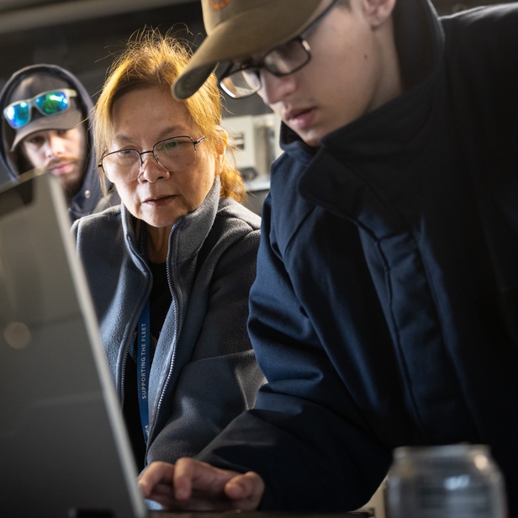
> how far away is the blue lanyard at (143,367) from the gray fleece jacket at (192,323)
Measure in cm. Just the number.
9.2
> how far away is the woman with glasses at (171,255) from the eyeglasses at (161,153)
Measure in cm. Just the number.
14.7
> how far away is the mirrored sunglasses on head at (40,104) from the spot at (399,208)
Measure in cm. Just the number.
98.7
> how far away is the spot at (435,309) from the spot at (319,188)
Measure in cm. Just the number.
15.9
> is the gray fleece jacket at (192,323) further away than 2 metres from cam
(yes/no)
no
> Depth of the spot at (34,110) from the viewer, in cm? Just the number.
201.9
